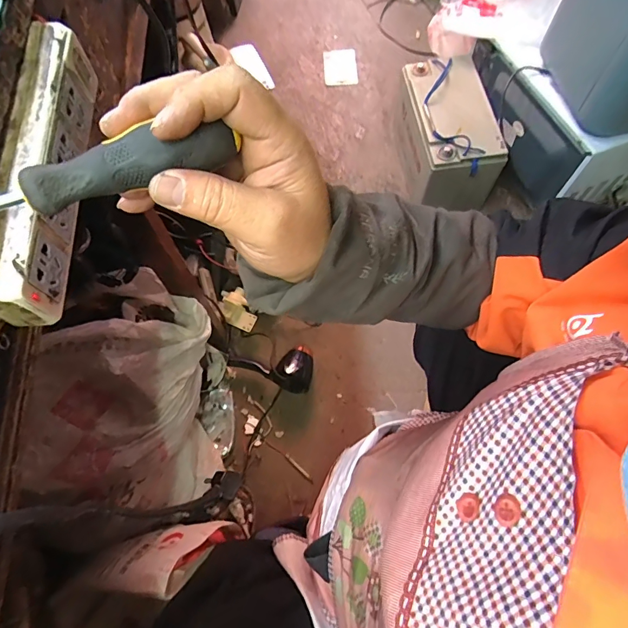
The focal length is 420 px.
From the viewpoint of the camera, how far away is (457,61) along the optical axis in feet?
3.73

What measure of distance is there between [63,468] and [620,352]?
715 mm

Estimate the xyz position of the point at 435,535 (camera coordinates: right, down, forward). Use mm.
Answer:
(77, 141, 266)

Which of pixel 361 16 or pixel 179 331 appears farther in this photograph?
pixel 361 16

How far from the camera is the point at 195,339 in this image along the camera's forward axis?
2.507 ft

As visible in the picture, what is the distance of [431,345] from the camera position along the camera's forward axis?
578 mm

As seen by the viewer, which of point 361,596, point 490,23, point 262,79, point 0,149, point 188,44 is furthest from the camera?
point 262,79

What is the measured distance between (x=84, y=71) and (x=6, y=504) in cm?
33.9

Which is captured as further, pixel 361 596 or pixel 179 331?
pixel 179 331

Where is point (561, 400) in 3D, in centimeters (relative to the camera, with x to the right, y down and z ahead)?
(13.5, 4.7, 22.8)

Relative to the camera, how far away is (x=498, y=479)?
0.24 meters

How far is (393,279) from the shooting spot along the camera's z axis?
0.32m

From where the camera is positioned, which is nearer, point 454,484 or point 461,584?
point 461,584

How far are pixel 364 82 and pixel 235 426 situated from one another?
1.21 m

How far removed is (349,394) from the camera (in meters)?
1.01

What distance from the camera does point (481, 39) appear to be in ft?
3.90

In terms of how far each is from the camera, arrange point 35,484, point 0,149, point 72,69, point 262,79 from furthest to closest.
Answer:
point 262,79
point 35,484
point 72,69
point 0,149

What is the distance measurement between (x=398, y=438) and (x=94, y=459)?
0.49 meters

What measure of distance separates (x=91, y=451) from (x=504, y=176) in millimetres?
1171

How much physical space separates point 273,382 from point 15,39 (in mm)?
801

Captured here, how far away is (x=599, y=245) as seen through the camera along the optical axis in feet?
1.04

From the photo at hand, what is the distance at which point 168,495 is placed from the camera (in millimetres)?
797

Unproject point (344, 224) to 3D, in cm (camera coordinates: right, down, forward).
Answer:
(1.9, -5.5, 25.8)
